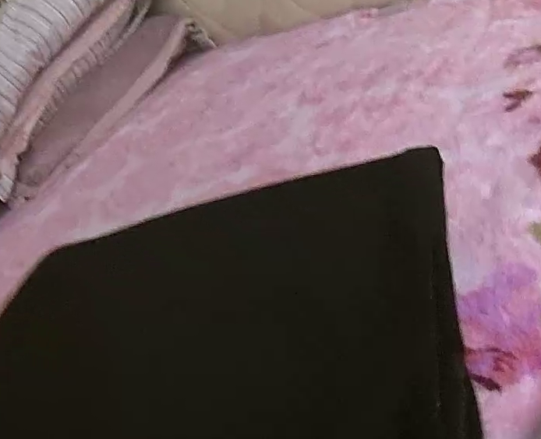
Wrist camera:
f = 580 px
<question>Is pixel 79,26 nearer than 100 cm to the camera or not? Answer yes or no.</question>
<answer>Yes</answer>
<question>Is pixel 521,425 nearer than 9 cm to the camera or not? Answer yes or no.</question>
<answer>No</answer>
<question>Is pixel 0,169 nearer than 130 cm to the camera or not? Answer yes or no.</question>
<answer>Yes</answer>
